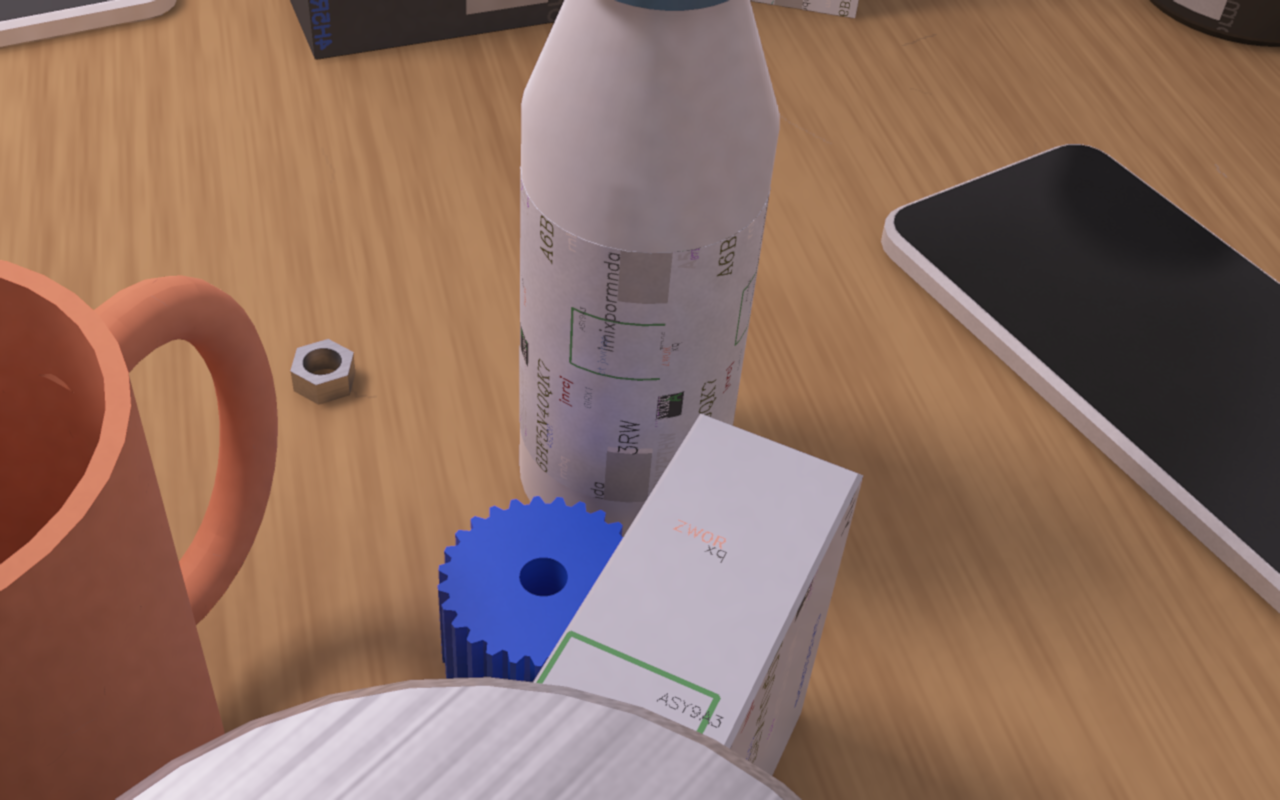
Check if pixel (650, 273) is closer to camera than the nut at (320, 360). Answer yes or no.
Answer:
Yes.
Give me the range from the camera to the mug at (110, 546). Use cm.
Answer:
17.8
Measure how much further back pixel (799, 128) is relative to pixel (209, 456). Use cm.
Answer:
9.8
